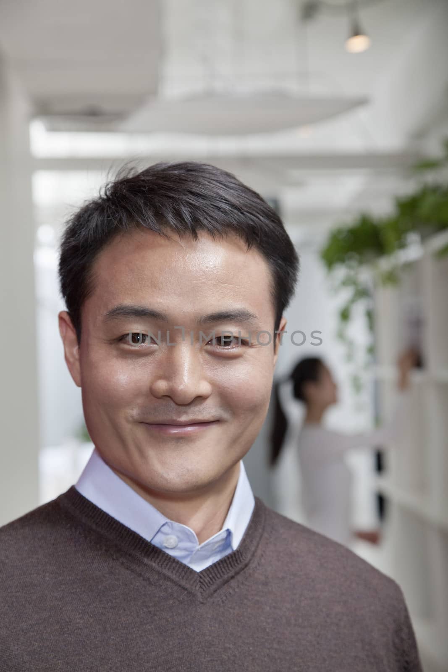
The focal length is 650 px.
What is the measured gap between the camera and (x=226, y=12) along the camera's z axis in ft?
11.9

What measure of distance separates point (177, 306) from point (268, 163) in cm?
264

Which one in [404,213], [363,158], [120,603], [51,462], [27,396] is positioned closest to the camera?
[120,603]

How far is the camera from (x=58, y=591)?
82 cm

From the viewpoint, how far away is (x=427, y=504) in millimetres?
3020

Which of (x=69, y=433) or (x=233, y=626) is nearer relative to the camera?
(x=233, y=626)

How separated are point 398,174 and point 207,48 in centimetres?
143

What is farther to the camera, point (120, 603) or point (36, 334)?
point (36, 334)

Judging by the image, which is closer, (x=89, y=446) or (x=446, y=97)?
(x=446, y=97)

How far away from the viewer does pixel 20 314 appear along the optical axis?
2.08 m

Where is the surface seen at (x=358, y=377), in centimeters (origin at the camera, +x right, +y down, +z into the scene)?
(82, 25, 398)

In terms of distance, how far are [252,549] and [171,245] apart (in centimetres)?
45

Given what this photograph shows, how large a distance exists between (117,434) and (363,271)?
127 inches

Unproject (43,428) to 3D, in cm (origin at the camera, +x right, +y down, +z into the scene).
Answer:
(-128, 66, 462)

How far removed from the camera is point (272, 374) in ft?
2.81

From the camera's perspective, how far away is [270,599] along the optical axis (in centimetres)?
90

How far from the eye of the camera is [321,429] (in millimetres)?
3197

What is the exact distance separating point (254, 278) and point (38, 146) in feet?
16.6

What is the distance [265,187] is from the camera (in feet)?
11.3

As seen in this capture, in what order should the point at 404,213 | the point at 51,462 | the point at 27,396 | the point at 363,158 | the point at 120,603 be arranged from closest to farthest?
the point at 120,603 → the point at 27,396 → the point at 404,213 → the point at 363,158 → the point at 51,462

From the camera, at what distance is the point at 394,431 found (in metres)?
3.23

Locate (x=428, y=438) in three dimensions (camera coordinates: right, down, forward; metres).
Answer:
(0.94, 0.47, 3.01)

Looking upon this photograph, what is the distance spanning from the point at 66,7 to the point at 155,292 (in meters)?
1.09
